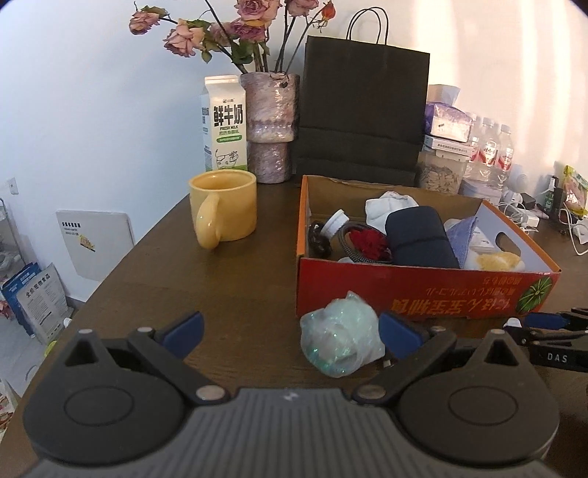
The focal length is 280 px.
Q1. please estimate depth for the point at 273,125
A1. ~51.2 centimetres.

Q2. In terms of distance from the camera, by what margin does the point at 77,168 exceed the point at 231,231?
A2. ~36.2 centimetres.

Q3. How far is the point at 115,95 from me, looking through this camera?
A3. ~59.7 centimetres.

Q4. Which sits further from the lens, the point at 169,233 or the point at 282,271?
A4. The point at 169,233.

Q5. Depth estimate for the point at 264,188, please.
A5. ~56.4 centimetres.

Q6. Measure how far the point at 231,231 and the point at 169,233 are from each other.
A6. ~10.6 centimetres.

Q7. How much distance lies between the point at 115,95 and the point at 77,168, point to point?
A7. ~32.7 centimetres.

